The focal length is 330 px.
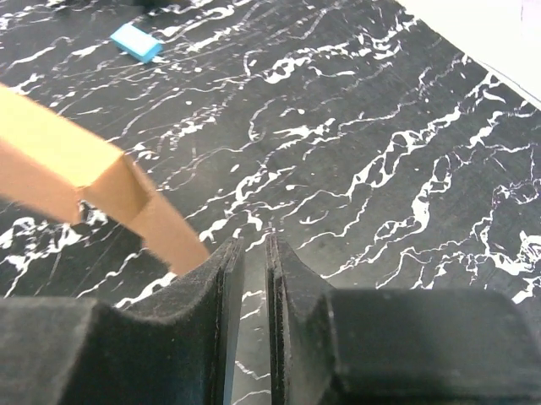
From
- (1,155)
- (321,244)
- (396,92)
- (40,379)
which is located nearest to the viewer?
(40,379)

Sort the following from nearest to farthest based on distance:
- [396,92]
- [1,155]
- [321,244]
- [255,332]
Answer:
1. [1,155]
2. [255,332]
3. [321,244]
4. [396,92]

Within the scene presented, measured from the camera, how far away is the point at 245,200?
12.59 inches

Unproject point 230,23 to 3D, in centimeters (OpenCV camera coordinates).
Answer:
(-5.1, -23.0, 41.6)

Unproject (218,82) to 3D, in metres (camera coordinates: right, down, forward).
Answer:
(-0.060, -0.141, 0.379)

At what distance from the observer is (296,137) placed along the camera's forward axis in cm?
34.3

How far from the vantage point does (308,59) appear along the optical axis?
0.383 m

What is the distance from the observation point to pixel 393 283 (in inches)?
11.01

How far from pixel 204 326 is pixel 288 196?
9.81 inches

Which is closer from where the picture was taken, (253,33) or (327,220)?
(327,220)

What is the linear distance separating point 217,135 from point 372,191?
0.168 m

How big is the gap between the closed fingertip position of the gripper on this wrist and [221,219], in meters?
0.169

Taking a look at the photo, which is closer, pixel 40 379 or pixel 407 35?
pixel 40 379

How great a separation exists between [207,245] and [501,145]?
300 millimetres

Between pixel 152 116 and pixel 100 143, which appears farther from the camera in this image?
pixel 152 116

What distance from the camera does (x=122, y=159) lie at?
0.622 ft

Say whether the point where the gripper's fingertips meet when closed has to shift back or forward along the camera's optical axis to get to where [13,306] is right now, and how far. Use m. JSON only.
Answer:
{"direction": "back", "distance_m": 0.116}

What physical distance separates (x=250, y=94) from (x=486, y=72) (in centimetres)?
25.9

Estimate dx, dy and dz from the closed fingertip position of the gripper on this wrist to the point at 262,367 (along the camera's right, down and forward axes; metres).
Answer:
(0.001, 0.112, 0.113)

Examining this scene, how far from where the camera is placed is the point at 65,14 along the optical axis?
1.463 feet

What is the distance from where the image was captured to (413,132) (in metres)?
0.336

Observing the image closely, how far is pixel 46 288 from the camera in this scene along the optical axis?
300 millimetres

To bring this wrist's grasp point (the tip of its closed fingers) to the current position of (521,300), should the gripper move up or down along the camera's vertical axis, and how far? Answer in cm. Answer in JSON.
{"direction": "down", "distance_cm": 6.1}

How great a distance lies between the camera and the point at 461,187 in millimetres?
309

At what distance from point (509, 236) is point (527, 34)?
0.215m

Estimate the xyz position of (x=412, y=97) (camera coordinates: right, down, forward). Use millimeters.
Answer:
(150, -115, 352)

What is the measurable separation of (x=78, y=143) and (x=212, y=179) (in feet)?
0.496
